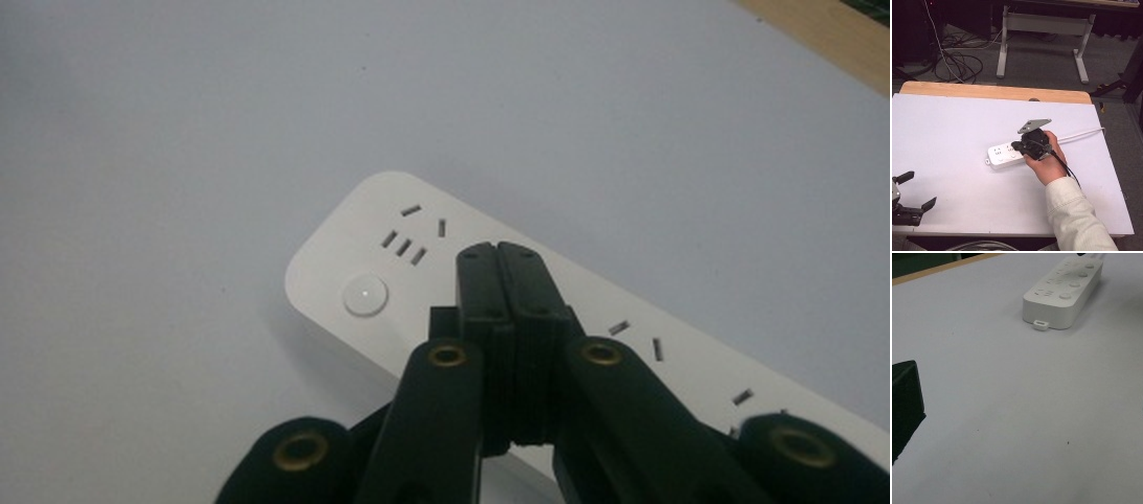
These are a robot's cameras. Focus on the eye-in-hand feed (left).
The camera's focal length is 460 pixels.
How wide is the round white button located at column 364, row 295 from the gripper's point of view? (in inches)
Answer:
0.6
